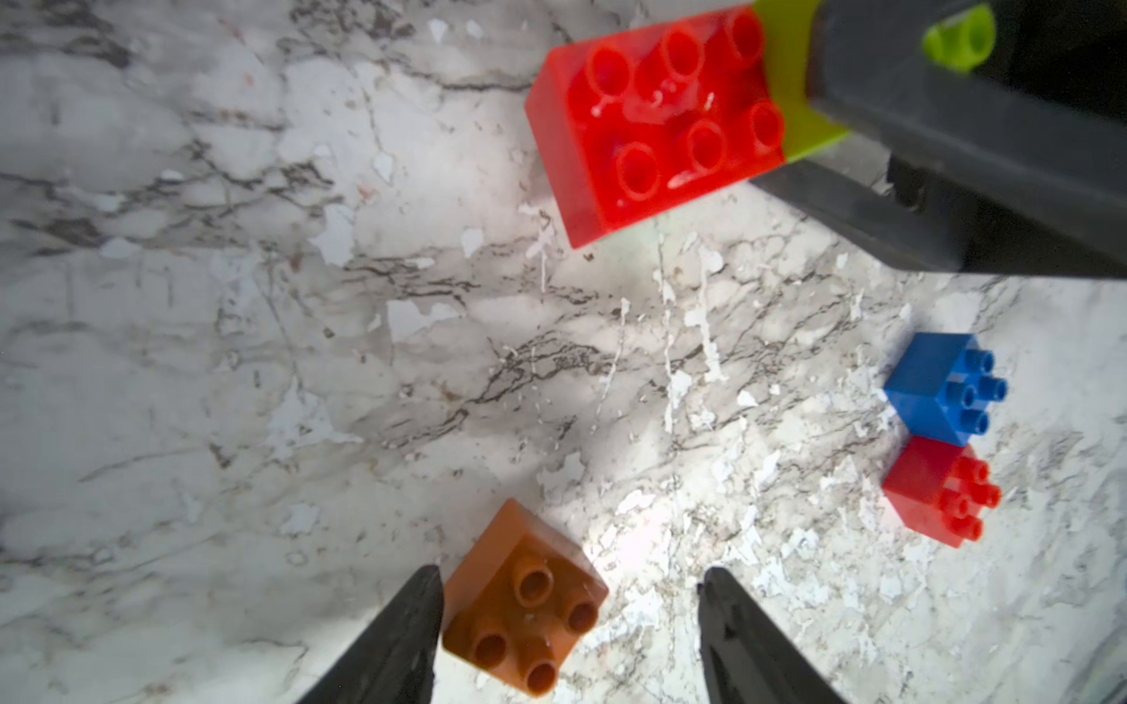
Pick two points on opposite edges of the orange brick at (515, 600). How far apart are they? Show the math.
Physical size ≈ 3.5 cm
Edges: (462, 562), (575, 643)
Size in the image = √((575 − 462)² + (643 − 562)²) = 139 px
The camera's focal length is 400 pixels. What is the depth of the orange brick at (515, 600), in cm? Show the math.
Distance = focal length × physical size ÷ size in the image = 400 × 3.5 ÷ 139 = 10.1 cm
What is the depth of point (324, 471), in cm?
10.0
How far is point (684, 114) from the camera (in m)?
0.080
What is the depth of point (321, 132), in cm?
9.4
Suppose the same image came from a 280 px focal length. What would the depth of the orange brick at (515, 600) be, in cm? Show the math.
Distance = focal length × physical size ÷ size in the image = 280 × 3.5 ÷ 139 = 7.1 cm
